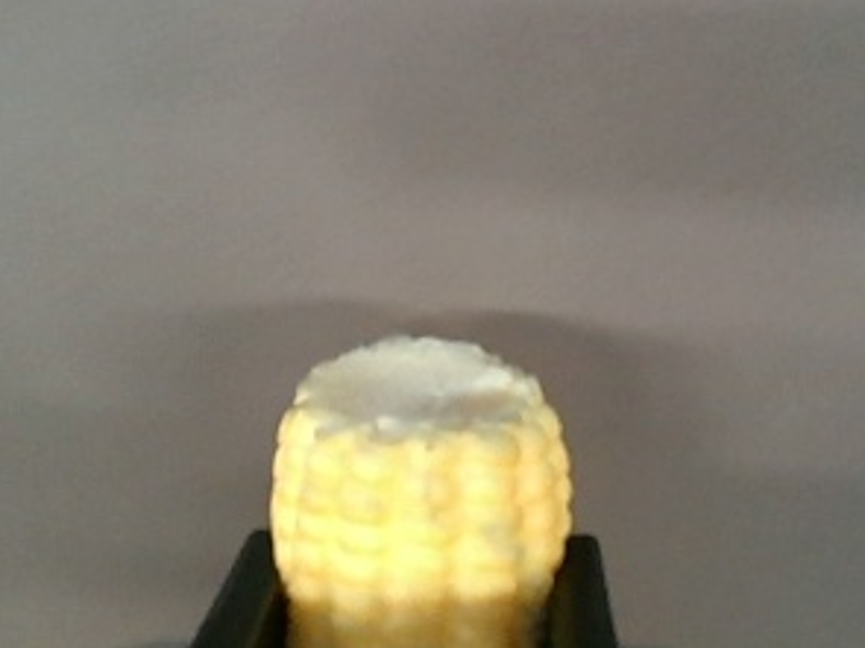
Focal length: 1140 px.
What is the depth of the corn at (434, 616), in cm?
14.0
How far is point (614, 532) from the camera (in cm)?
17.6
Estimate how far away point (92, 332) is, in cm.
17.1
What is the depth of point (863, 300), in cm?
16.6
